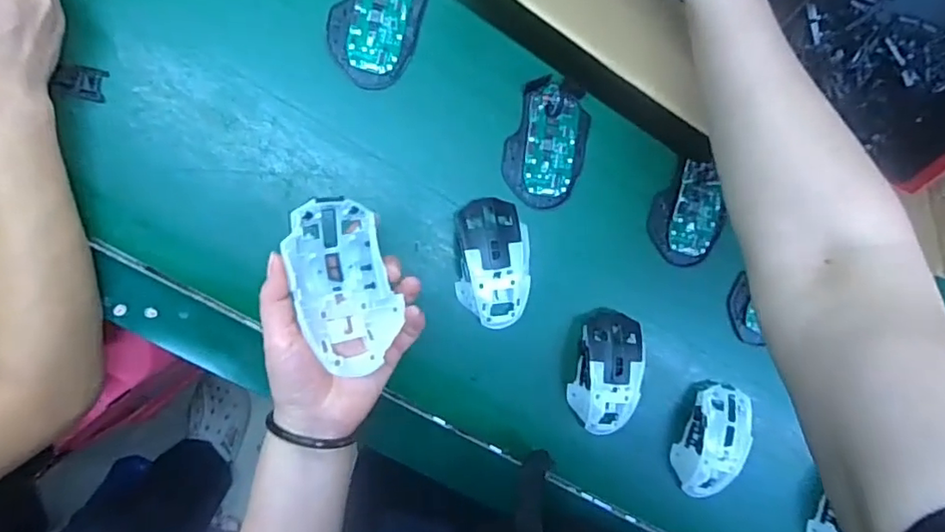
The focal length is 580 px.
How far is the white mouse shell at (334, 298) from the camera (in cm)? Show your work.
Endpoints: (309, 199), (372, 373)
Physical size ≈ 12.5 cm
Size in pixels = √((372 - 309)² + (373 - 199)²) = 185 px
Depth = focal length × physical size / size in pixels = 580 × 12.5 / 185 = 39.2 cm
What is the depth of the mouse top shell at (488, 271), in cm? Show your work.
Endpoints: (493, 197), (492, 329)
Physical size ≈ 11.9 cm
Size in pixels = √((493 - 492)² + (329 - 197)²) = 132 px
Depth = focal length × physical size / size in pixels = 580 × 11.9 / 132 = 52.3 cm
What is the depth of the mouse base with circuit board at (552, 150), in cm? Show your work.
Endpoints: (570, 81), (526, 204)
Physical size ≈ 12.1 cm
Size in pixels = √((570 - 526)² + (204 - 81)²) = 131 px
Depth = focal length × physical size / size in pixels = 580 × 12.1 / 131 = 53.6 cm
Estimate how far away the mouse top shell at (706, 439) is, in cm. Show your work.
Endpoints: (739, 389), (688, 496)
Physical size ≈ 11.6 cm
Size in pixels = √((739 - 688)² + (496 - 389)²) = 119 px
Depth = focal length × physical size / size in pixels = 580 × 11.6 / 119 = 56.5 cm
